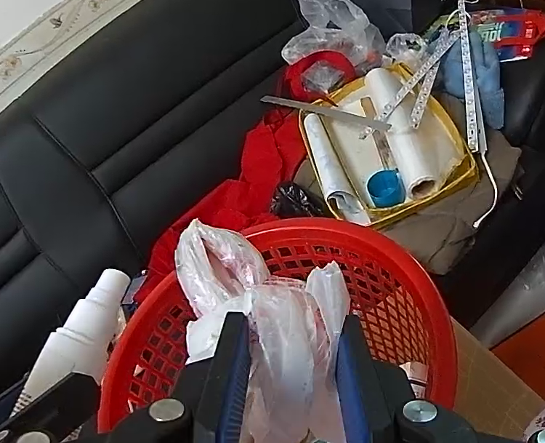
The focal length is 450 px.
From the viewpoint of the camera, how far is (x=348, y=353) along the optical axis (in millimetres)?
99

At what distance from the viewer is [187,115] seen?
0.973m

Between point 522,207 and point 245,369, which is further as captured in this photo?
point 522,207

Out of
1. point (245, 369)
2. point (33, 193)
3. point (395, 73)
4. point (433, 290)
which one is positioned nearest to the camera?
point (245, 369)

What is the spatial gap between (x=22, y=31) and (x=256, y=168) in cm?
72.7

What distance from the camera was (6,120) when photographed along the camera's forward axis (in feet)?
2.955

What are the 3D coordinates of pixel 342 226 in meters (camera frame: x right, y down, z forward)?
(0.041, 0.003, 0.262)

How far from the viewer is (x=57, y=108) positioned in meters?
0.897

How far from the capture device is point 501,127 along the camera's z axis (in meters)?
0.718

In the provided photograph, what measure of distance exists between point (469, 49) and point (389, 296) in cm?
73.0

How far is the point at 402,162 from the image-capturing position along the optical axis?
676 mm

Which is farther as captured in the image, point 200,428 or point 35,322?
point 35,322

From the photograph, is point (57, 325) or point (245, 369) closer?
point (245, 369)

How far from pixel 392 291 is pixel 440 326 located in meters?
0.059

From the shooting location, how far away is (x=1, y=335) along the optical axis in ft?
2.937

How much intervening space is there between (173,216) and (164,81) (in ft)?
0.989

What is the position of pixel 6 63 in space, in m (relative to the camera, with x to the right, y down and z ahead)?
(-0.699, -0.406, 0.969)

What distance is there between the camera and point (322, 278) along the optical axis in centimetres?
13.7

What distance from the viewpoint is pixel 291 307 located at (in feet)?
0.415

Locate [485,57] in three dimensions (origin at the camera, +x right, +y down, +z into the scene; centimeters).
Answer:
(40.9, -31.4, 75.3)

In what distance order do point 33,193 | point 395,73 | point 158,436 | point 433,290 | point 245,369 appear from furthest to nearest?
point 33,193, point 395,73, point 433,290, point 245,369, point 158,436

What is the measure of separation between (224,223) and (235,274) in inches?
30.43

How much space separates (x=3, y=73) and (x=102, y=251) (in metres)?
0.560
